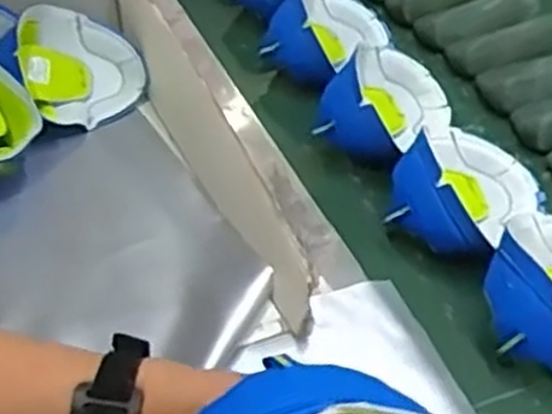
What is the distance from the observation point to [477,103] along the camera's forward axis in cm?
109.9

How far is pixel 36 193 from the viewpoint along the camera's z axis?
0.874 meters

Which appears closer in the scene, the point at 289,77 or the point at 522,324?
the point at 522,324

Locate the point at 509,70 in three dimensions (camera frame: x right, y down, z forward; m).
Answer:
(0.298, -0.175, 1.077)

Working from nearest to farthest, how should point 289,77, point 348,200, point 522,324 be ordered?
point 522,324
point 348,200
point 289,77

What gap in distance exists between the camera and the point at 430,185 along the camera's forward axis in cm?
85.7

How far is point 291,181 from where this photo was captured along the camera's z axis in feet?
3.056

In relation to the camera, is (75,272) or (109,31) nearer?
(75,272)

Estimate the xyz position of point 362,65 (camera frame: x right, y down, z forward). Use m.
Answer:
(0.105, -0.170, 1.009)

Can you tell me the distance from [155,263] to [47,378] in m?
0.369

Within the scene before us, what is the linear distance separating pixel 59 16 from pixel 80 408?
2.170 feet

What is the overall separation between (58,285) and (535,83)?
0.646 m

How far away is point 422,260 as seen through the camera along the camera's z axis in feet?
2.907

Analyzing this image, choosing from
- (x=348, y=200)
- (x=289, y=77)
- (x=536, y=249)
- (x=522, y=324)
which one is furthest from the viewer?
(x=289, y=77)

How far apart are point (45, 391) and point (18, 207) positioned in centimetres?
45.0

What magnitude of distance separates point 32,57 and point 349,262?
44.6 centimetres

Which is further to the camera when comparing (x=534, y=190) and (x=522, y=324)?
(x=534, y=190)

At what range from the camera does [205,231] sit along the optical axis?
2.753ft

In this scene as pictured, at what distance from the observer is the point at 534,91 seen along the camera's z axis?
42.09 inches

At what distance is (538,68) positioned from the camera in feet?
3.486

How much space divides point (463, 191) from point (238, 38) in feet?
1.385

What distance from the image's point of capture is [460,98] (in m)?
1.113

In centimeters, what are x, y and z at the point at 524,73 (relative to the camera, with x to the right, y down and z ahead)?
(31.5, -17.0, 106.6)
